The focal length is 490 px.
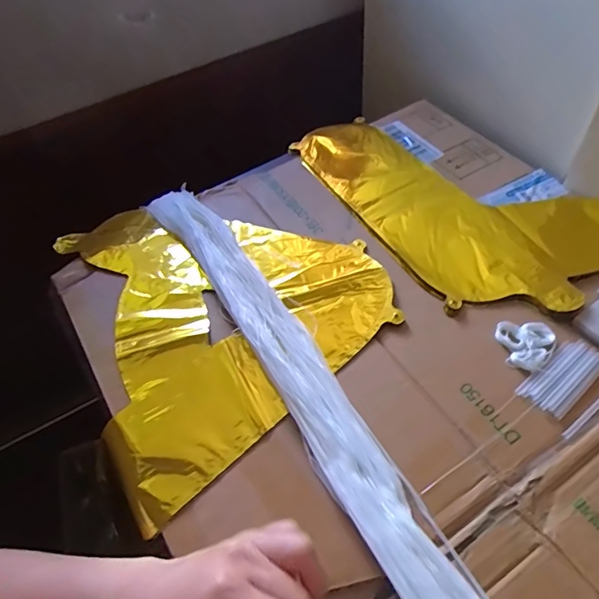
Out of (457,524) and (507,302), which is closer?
(457,524)

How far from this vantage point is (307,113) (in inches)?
44.07

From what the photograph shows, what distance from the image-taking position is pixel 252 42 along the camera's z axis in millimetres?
960

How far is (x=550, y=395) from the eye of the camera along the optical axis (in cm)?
43.5

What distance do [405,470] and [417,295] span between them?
186 millimetres

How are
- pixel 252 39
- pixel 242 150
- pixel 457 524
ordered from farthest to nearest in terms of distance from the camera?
pixel 242 150 → pixel 252 39 → pixel 457 524

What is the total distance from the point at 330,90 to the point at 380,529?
969mm

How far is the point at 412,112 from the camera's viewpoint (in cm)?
73.4

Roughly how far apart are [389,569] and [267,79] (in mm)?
947

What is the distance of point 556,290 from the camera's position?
491mm

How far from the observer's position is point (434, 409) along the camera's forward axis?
43.9cm

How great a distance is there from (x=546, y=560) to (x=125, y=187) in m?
0.98

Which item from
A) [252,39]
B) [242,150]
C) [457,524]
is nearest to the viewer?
[457,524]

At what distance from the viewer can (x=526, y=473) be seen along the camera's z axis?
401mm

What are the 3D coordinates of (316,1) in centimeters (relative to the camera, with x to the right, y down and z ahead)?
(3.4, -59.9, 98.4)

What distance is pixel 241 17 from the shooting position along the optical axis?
91.5 centimetres

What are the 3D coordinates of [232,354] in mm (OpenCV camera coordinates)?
(-67, 55, 488)

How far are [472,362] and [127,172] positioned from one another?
2.773 ft

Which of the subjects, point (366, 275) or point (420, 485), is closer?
point (420, 485)

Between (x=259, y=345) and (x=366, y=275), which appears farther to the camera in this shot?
(x=366, y=275)

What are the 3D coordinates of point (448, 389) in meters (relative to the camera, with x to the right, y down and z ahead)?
(0.136, 0.082, 0.448)

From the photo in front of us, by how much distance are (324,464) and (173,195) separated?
0.40 meters

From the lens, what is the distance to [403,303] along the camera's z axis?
50.5cm
